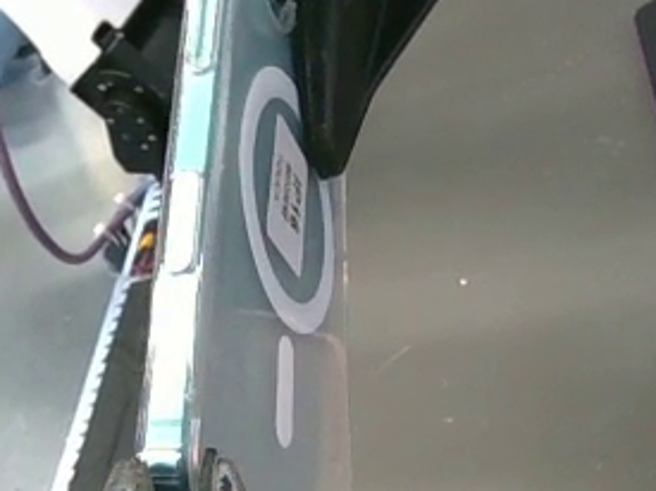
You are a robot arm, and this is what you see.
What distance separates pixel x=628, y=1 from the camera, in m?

That's 0.573 meters.

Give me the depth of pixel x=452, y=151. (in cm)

The camera is 55.6 centimeters from pixel x=452, y=151.

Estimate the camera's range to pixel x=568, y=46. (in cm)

57.1 centimeters or so.

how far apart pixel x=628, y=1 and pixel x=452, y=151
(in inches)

About 5.2 inches.

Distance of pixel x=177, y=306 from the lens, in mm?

Pixel x=177, y=306 sits about 151 millimeters away.

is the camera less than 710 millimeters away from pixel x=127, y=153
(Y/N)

Y.

